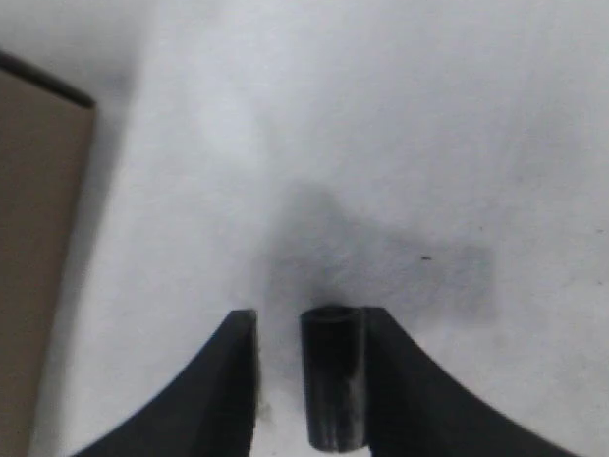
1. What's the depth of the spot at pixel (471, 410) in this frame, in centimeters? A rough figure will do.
Maybe 8 centimeters.
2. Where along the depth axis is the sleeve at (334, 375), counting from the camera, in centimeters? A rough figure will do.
It's about 13 centimeters away.
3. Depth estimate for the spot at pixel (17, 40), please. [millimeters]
Somewhere near 148 millimeters.
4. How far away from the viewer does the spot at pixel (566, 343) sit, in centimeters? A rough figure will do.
15 centimeters from the camera.
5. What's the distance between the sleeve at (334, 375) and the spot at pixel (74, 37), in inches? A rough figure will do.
approx 5 inches
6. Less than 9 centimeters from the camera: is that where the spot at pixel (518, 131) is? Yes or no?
no
